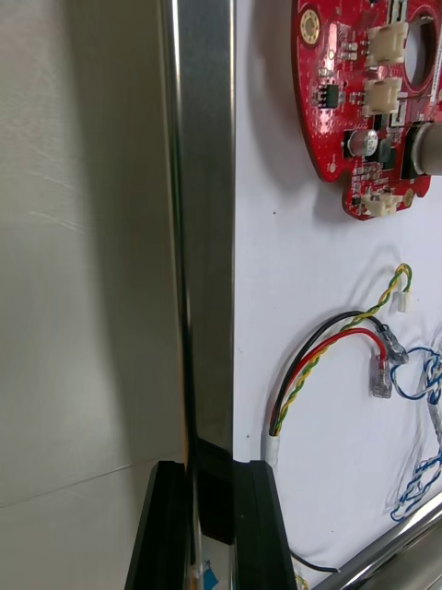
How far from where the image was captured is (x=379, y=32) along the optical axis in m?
0.11

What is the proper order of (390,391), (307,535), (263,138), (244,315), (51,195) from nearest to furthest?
(51,195), (263,138), (244,315), (390,391), (307,535)

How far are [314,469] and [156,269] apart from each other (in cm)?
14.7

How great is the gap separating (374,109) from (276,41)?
1.54 inches

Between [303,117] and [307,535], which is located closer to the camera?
[303,117]

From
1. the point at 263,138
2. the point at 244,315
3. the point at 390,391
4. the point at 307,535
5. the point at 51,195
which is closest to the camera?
the point at 51,195

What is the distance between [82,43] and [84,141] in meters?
0.02

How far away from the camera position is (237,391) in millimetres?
148

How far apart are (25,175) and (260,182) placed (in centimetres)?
7.0

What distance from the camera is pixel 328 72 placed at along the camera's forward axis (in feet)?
0.36

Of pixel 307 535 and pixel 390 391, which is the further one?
pixel 307 535

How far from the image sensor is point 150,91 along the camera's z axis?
0.322 feet

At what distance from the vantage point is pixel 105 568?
0.495 ft

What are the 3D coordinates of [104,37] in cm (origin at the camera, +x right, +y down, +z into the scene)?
(-2.7, -6.4, 8.9)

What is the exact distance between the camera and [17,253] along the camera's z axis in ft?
0.32

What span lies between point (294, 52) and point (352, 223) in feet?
0.22

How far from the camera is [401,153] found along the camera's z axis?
13.6 cm

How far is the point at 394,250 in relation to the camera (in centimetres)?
16.5

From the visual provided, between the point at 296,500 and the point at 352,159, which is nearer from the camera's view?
the point at 352,159

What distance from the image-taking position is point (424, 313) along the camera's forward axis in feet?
0.64

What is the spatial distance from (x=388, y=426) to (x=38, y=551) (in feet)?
0.62

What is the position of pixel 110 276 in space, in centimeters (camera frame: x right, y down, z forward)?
(-3.1, -0.6, 11.0)

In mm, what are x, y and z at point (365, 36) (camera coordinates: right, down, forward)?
(47, -80, 111)
